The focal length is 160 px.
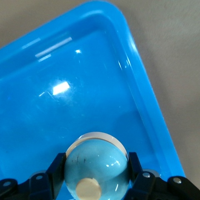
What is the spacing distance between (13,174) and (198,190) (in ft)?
0.916

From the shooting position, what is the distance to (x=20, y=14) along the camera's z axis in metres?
0.227

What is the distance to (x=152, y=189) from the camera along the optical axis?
9.7 cm

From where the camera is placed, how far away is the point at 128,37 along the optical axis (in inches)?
6.80

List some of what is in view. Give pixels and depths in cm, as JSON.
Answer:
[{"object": "tray floor", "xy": [57, 104], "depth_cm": 23.4}, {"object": "bell", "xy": [98, 156], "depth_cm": 12.9}]

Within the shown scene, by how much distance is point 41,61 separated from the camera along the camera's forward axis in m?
0.228

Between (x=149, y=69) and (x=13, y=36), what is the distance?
195 millimetres

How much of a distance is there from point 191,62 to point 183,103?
5.2 centimetres

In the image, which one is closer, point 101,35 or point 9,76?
point 101,35

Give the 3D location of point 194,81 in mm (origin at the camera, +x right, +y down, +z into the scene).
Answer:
(118, -23, 195)

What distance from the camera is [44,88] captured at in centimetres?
23.3

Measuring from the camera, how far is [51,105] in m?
0.236

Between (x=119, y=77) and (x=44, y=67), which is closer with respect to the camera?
(x=119, y=77)

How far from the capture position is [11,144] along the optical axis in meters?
0.262

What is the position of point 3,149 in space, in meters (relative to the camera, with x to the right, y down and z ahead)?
(-0.157, 0.081, 0.267)

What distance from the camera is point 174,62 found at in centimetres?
19.6

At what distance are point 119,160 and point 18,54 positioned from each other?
6.95 inches
